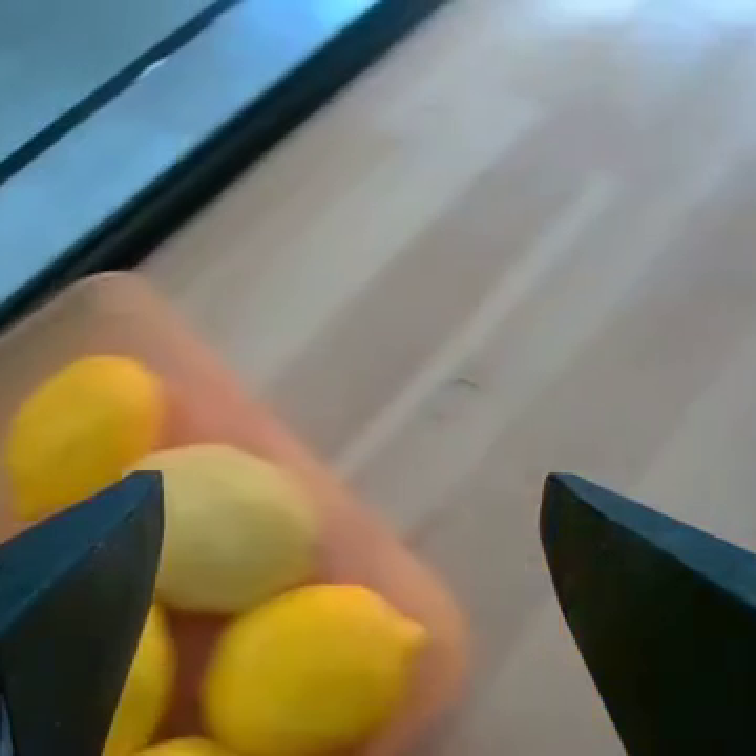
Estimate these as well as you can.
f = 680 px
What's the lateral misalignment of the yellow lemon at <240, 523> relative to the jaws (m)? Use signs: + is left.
0.028
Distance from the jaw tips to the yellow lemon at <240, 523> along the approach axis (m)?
0.091
